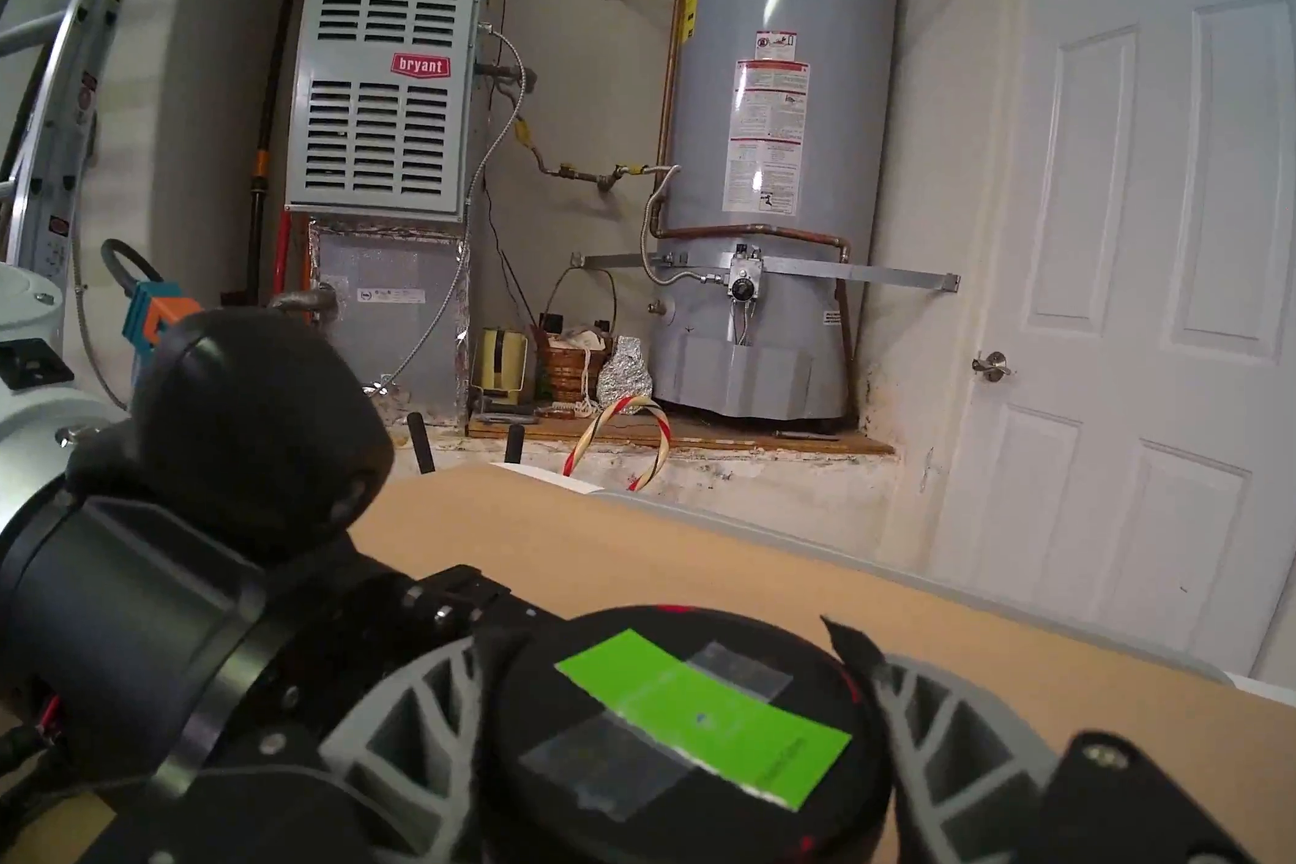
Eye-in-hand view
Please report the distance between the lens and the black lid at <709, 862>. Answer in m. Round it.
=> 0.07m.
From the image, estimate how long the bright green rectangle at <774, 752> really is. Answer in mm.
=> 47mm.
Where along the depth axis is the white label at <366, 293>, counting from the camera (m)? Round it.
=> 1.31m.
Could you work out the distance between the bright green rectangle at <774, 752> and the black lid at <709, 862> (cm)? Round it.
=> 2cm.
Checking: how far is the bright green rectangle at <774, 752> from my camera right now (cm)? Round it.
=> 9cm.
